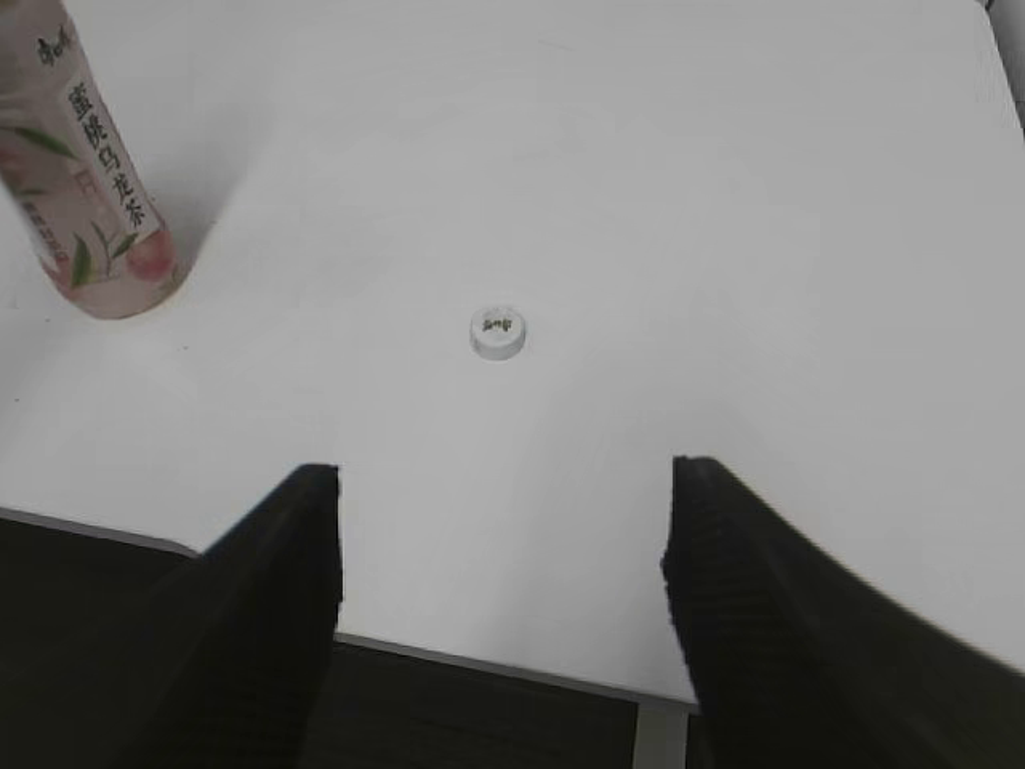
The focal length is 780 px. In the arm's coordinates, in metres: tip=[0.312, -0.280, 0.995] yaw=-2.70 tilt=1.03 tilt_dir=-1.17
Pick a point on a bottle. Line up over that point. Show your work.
Bottle: pixel (80, 178)
Spot straight below the gripper: (464, 753)
Gap right in the picture ≈ -0.183 m
Gap up in the picture ≈ 0.233 m
Picture right, in the arm's axes = (cos(yaw), sin(yaw)) = (cos(-2.70), sin(-2.70)) = (-0.904, -0.427)
Picture up, in the arm's axes = (-sin(yaw), cos(yaw)) = (0.427, -0.904)
Move = gap right × picture right + gap up × picture up = -0.183 × (-0.904, -0.427) + 0.233 × (0.427, -0.904) = (0.265, -0.132) m
New position = tip + move = (0.312, -0.280) + (0.265, -0.132) = (0.577, -0.412) m
Distance to move = √(0.265² + (-0.132)²) = 0.296 m
Already lined up (within 0.02 m)? 0.296 ≥ 0.02, so no
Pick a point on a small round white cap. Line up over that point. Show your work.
Small round white cap: pixel (500, 335)
Spot straight below the gripper: (464, 753)
Gap right in the picture ≈ 0.016 m
Gap up in the picture ≈ 0.198 m
Picture right, in the arm's axes = (cos(yaw), sin(yaw)) = (cos(-2.70), sin(-2.70)) = (-0.904, -0.427)
Picture up, in the arm's axes = (-sin(yaw), cos(yaw)) = (0.427, -0.904)
Move = gap right × picture right + gap up × picture up = 0.016 × (-0.904, -0.427) + 0.198 × (0.427, -0.904) = (0.070, -0.186) m
New position = tip + move = (0.312, -0.280) + (0.070, -0.186) = (0.382, -0.466) m
Distance to move = √(0.070² + (-0.186)²) = 0.199 m
Already lined up (within 0.02 m)? 0.199 ≥ 0.02, so no
